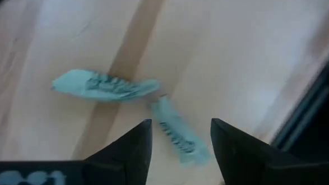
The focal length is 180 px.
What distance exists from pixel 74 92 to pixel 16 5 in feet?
0.172

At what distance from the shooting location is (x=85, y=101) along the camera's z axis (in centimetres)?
11.6

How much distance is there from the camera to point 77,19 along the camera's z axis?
0.334ft

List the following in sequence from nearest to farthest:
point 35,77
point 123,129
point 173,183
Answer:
point 35,77, point 123,129, point 173,183

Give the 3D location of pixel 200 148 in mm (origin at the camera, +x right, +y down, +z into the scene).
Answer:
(28, 44, 141)

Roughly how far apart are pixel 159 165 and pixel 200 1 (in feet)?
0.393

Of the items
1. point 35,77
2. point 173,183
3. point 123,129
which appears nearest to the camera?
point 35,77

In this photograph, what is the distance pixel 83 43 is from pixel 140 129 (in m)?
0.061

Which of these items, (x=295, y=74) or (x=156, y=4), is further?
(x=295, y=74)

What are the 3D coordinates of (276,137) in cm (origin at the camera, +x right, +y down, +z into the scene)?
(9.8, 4.0, 15.6)

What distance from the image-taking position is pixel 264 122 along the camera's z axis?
0.149 m

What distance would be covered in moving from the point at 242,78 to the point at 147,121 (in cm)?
7.8

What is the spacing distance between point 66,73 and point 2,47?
0.034m

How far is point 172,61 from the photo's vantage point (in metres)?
0.119

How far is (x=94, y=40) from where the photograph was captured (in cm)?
10.7

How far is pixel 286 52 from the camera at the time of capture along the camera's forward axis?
5.25 inches

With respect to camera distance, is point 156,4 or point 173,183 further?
point 173,183

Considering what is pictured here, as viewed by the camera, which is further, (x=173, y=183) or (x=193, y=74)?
(x=173, y=183)

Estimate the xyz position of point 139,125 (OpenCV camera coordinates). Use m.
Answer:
(-0.013, 0.017, 0.095)

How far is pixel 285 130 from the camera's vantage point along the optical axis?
0.154m

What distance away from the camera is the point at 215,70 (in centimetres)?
12.7

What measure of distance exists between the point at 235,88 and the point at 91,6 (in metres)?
0.108

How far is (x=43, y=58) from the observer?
0.342 ft
